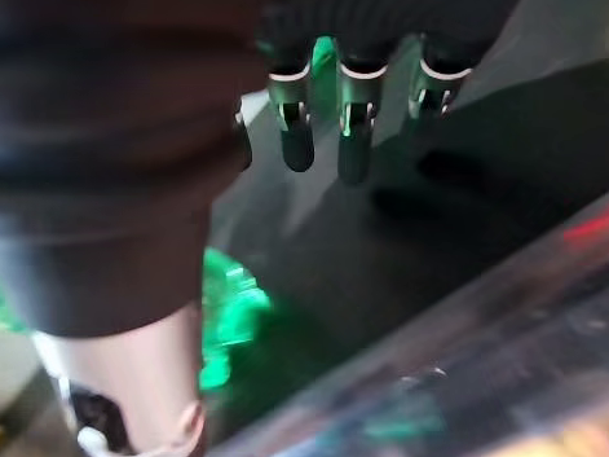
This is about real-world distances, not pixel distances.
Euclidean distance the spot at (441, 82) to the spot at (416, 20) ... 0.05m
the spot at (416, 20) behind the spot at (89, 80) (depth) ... 0.04m
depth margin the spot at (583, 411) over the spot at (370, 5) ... 0.04m
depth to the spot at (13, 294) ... 0.06m
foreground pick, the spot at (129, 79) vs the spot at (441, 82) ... The spot at (129, 79)
